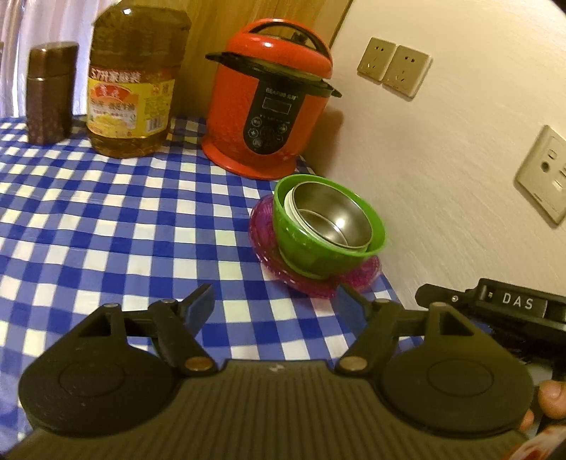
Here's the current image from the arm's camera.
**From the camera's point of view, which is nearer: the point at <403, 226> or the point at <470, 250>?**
the point at <470, 250>

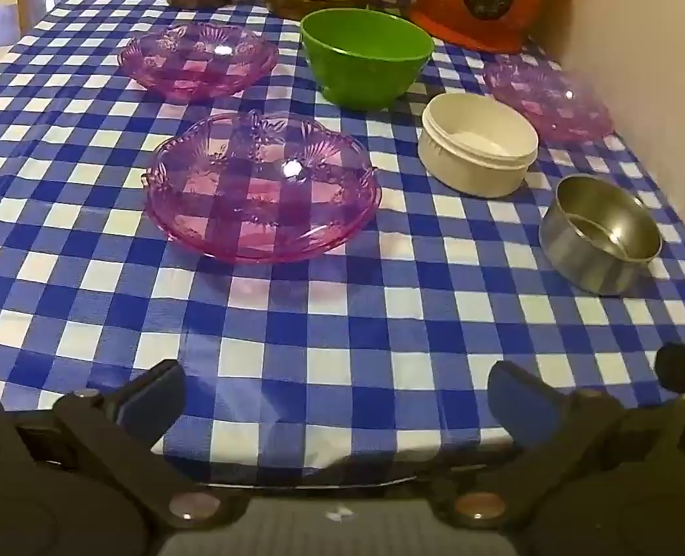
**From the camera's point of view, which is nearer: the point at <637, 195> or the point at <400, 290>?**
the point at <400, 290>

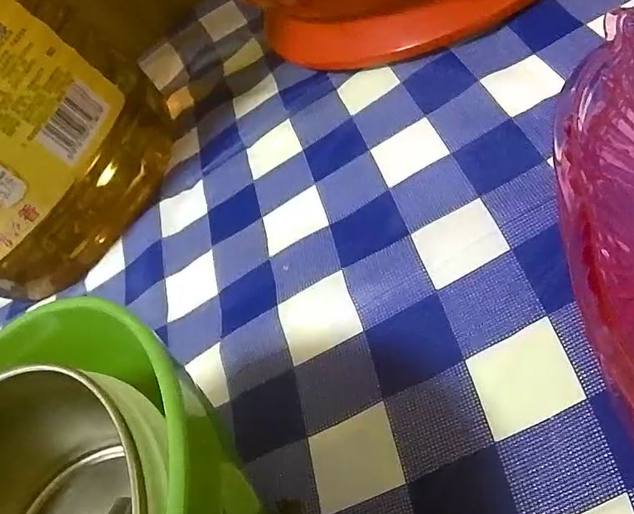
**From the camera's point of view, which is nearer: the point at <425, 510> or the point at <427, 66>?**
the point at <425, 510>

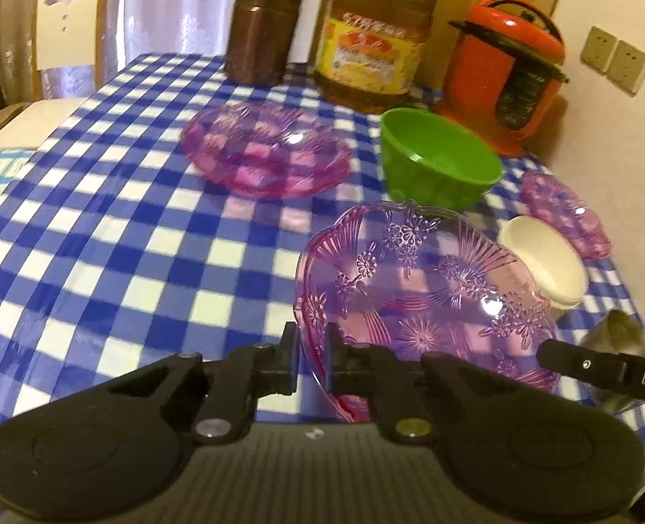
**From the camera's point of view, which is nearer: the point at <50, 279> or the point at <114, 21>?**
the point at <50, 279>

